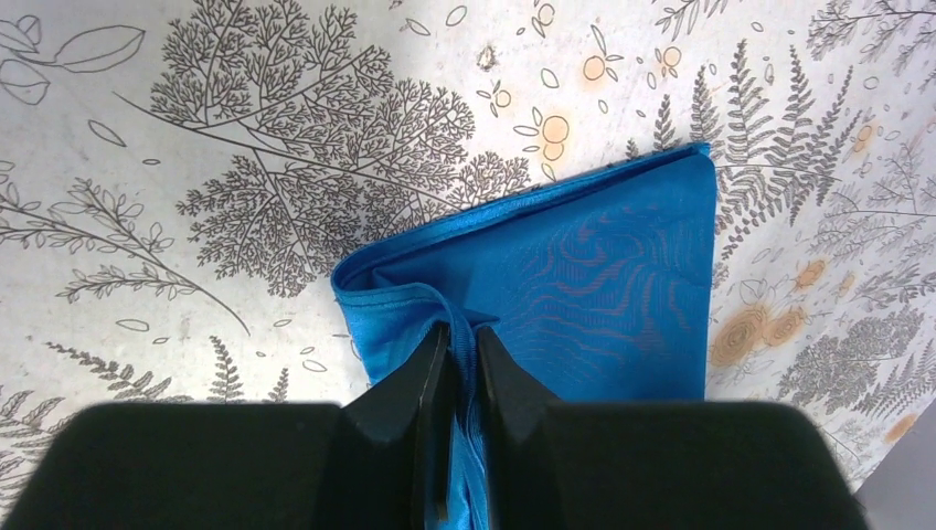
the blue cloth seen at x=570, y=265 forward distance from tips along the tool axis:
2 in
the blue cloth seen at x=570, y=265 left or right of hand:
Right
